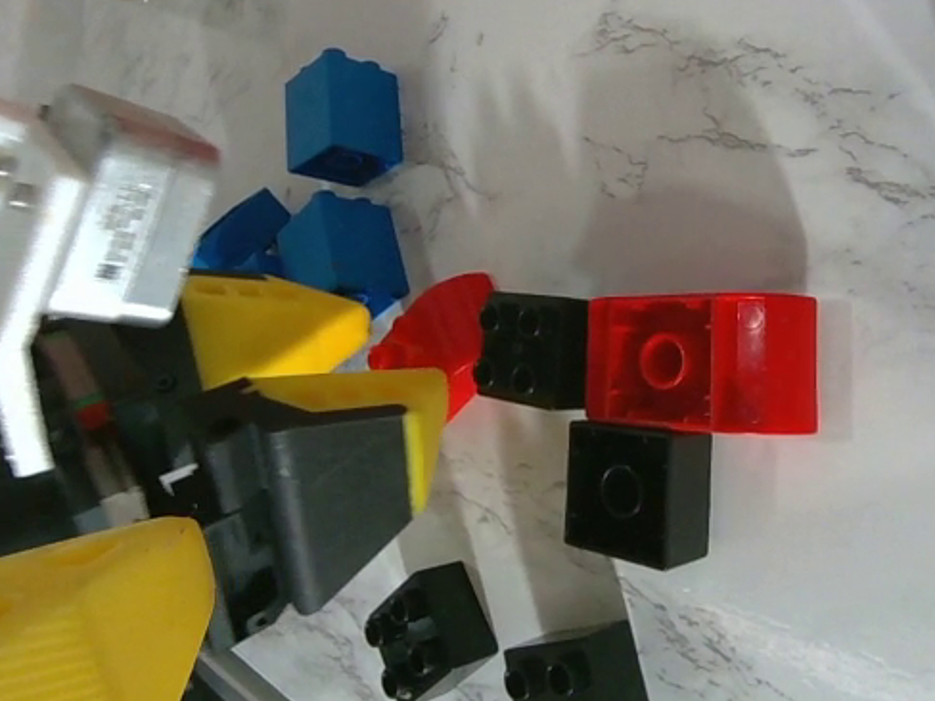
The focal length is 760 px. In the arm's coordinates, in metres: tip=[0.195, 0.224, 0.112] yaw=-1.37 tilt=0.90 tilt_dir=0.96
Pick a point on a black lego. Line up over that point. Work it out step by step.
Black lego: at (533, 349)
Where the gripper would land: (876, 494)
Offset right in the picture ≈ -0.085 m
Offset up in the picture ≈ 0.036 m
Picture right, in the arm's axes = (cos(yaw), sin(yaw)) = (cos(-1.37), sin(-1.37)) = (0.199, -0.980)
Picture up, in the arm's axes = (-sin(yaw), cos(yaw)) = (0.980, 0.199)
Move = offset right × picture right + offset up × picture up = -0.085 × (0.199, -0.980) + 0.036 × (0.980, 0.199) = (0.018, 0.090) m
Target = tip + move = (0.195, 0.224) + (0.018, 0.090) = (0.213, 0.314) m
Distance to move = √(0.018² + 0.090²) = 0.092 m
Already lined up (within 0.02 m)? 0.092 ≥ 0.02, so no
